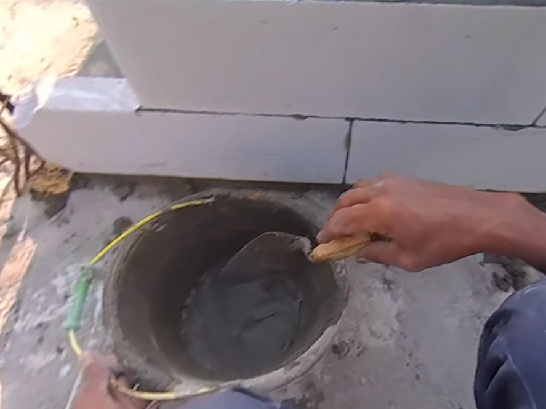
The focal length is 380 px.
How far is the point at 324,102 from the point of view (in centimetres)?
54.7

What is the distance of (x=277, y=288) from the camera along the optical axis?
2.071 feet

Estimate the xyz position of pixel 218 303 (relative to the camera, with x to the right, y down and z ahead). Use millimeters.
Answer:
(-89, 166, 655)

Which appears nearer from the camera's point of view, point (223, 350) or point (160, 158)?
point (223, 350)

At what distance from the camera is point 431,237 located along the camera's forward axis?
1.012ft

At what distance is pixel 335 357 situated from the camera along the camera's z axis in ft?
2.04

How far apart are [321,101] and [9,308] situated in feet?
2.17

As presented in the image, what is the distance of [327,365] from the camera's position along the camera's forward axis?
24.36 inches

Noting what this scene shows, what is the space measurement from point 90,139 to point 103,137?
0.080 ft

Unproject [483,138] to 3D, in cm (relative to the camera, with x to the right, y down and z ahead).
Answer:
(33.8, -10.6, 57.6)

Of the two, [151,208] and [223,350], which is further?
[151,208]

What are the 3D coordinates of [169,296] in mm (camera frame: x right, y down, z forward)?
(-177, 157, 679)

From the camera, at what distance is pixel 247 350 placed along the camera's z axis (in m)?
0.61

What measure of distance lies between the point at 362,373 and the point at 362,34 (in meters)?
0.51

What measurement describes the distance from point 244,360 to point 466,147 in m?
0.49

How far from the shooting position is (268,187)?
2.549 feet

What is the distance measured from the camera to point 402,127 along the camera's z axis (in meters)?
0.63

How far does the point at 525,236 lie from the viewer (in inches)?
11.09

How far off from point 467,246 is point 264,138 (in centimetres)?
50.7

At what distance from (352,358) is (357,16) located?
1.670ft

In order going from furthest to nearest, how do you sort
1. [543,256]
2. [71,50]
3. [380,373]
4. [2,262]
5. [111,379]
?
[71,50]
[2,262]
[380,373]
[111,379]
[543,256]

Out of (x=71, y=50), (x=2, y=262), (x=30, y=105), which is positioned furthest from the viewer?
(x=71, y=50)

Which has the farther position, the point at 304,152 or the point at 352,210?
the point at 304,152
